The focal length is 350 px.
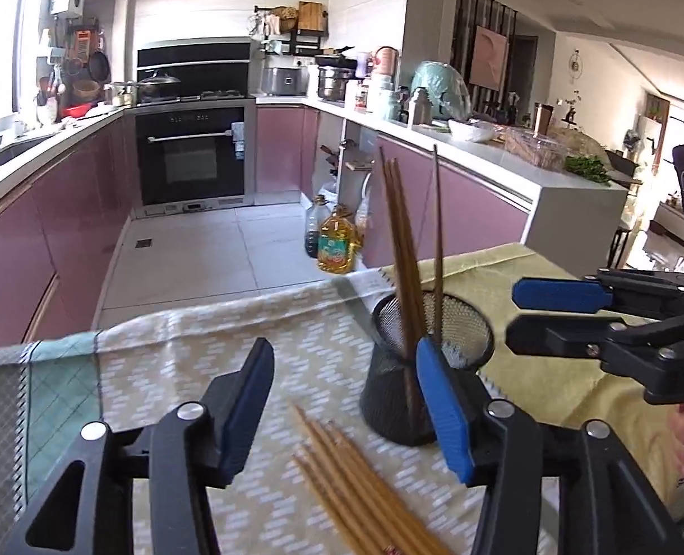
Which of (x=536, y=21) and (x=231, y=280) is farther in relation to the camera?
(x=536, y=21)

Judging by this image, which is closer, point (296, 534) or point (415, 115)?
point (296, 534)

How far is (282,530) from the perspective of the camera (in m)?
0.182

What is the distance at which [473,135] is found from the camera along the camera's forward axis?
1035 mm

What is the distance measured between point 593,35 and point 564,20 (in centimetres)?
41.8

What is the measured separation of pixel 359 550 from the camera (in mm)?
172

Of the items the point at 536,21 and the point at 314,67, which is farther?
the point at 536,21

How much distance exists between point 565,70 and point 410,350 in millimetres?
5050

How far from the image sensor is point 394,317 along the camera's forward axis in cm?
25.3

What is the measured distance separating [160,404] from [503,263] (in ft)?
1.641

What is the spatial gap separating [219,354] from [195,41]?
2597mm

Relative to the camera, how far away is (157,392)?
0.840 ft

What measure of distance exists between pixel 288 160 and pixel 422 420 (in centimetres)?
235.4

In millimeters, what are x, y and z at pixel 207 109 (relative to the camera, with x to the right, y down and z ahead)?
(-873, -1072, 1916)

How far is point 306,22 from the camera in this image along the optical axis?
218.5 cm

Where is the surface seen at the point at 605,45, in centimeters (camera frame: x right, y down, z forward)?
(396.3, -338.1, 309.2)

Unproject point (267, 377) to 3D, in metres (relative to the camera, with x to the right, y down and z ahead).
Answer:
(-0.025, 0.034, 0.110)

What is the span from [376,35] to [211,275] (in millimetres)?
1684

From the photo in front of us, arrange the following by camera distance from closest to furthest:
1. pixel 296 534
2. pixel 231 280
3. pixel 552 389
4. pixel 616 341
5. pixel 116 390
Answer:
pixel 616 341 < pixel 296 534 < pixel 116 390 < pixel 552 389 < pixel 231 280

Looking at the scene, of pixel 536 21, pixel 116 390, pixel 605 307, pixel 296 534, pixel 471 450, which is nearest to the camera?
pixel 471 450

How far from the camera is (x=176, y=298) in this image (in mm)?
1488

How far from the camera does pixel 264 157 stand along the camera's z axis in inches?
88.98

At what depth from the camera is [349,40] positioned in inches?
79.35
